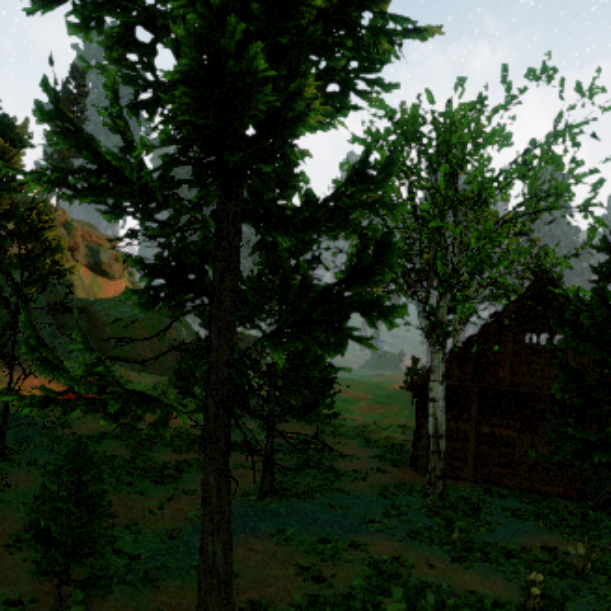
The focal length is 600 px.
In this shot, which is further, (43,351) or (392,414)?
(392,414)

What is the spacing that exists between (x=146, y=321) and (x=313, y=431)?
47.9ft

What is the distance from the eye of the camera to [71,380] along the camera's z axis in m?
8.85

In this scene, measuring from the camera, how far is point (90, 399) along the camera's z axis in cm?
1045

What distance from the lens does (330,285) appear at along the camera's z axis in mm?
11569

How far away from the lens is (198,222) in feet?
34.4

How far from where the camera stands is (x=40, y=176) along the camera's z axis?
28.0ft

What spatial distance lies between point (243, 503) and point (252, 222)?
9.77 m

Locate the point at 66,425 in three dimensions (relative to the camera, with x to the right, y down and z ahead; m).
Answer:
(-10.00, 4.97, 23.77)

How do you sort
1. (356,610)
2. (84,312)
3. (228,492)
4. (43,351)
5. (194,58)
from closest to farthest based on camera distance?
(194,58)
(43,351)
(228,492)
(356,610)
(84,312)

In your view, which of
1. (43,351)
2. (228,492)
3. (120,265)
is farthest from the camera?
(120,265)

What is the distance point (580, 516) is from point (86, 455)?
1560cm

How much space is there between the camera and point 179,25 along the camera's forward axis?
22.8ft

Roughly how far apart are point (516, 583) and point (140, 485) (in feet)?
35.3

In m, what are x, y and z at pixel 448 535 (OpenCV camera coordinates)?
(3.68, 6.13, 16.28)

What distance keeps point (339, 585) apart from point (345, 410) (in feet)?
96.4

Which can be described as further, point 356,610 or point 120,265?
point 120,265

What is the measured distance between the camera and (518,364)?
76.5 feet

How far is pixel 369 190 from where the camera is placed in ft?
40.4

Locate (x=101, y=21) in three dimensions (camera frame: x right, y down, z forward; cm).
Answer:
(-399, -548, 1119)

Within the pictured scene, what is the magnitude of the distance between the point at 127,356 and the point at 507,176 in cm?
2744

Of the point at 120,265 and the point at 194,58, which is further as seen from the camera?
the point at 120,265

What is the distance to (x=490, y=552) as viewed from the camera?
15.4m
